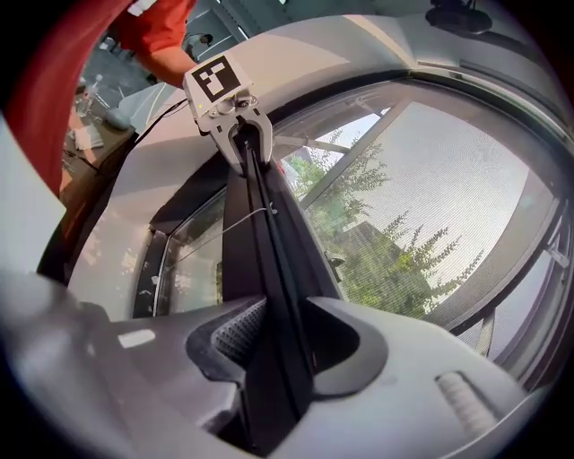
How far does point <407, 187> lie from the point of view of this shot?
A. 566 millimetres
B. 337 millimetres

B.

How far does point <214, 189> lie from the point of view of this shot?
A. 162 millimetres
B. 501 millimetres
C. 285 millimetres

B.

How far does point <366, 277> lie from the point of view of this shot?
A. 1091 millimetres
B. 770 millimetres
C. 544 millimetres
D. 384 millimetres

D.

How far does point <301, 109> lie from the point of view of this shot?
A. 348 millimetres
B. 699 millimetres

A.

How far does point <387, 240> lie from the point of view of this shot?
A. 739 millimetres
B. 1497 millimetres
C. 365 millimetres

C.

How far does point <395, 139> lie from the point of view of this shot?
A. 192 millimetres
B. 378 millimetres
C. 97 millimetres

B.

